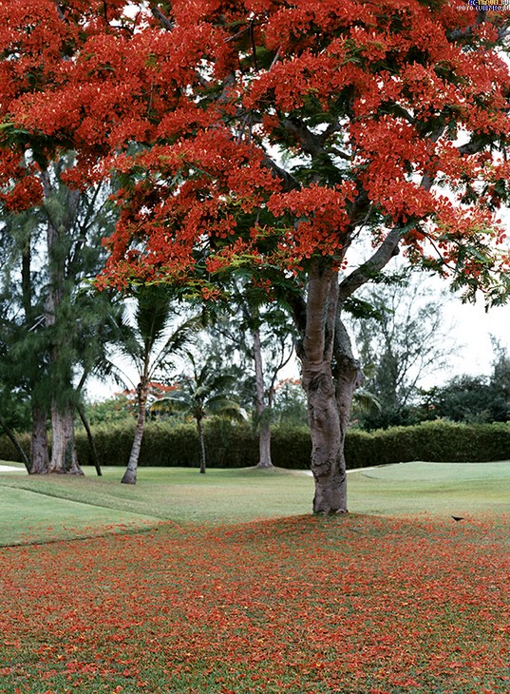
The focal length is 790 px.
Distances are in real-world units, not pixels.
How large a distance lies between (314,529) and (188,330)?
1522 centimetres

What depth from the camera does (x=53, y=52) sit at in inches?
403

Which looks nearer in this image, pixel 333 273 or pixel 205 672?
pixel 205 672

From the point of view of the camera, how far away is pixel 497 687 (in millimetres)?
4309

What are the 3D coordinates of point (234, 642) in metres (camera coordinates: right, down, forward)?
(-0.14, 1.93, 5.18)

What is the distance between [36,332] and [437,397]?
24.4 metres

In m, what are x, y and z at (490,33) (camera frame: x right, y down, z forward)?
(2.96, -3.93, 9.94)

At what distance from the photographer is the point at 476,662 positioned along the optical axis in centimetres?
474

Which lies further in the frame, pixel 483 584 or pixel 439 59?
pixel 439 59

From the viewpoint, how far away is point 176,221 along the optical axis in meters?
9.13

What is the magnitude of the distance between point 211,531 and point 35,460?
1484 centimetres

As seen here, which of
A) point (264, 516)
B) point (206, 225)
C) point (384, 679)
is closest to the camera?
point (384, 679)

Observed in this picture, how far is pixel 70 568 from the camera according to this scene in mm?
8391

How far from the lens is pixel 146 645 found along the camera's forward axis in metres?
5.16

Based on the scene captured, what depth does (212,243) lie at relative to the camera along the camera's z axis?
9305 mm

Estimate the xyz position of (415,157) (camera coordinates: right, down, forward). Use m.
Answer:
(1.65, -1.95, 8.15)

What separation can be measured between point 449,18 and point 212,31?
299cm

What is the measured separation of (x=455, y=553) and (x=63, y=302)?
634 inches

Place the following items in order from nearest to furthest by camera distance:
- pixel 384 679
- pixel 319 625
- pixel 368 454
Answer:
1. pixel 384 679
2. pixel 319 625
3. pixel 368 454

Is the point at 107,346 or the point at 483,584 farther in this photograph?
the point at 107,346

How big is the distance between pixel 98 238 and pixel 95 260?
26.4 inches

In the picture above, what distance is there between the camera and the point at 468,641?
521 centimetres

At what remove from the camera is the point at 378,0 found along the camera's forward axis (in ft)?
27.5
